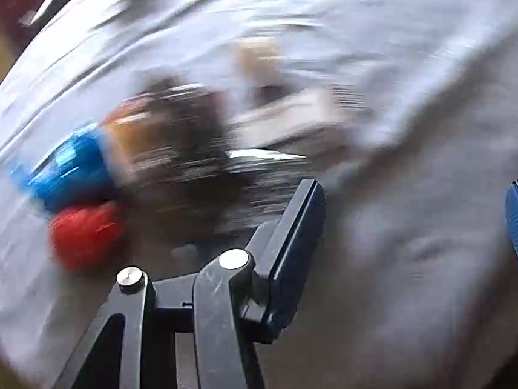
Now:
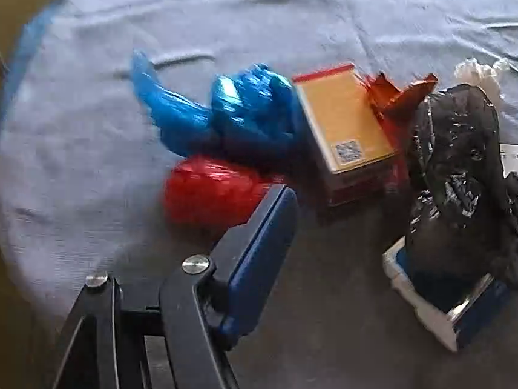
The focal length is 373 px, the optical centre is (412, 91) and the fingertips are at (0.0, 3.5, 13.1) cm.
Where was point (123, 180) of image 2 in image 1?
[42, 259]
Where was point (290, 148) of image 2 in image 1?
[107, 178]
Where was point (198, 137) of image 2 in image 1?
[55, 201]
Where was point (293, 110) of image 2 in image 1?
[104, 148]
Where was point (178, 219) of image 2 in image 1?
[69, 266]
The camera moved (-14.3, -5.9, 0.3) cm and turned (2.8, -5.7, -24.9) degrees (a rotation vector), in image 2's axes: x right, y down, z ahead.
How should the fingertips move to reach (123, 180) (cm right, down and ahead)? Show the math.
In image 1: (42, 259)
Lens distortion: too large to triangulate
Depth ≈ 21.2 cm
Right of the camera ≈ -21.7 cm
Down from the camera ≈ 6.7 cm
Offset = (right, down, depth) - fingertips = (-21.7, 6.7, 21.2) - (0.0, 3.5, 13.1) = (-21.7, 3.2, 8.1) cm
Between the fingers? no
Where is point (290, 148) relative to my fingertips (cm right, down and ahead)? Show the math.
In image 1: (107, 178)
Lens distortion: too large to triangulate
Depth ≈ 22.6 cm
Right of the camera ≈ -7.8 cm
Down from the camera ≈ 3.6 cm
Offset = (right, down, depth) - fingertips = (-7.8, 3.6, 22.6) - (0.0, 3.5, 13.1) = (-7.8, 0.1, 9.5) cm
Between the fingers? no
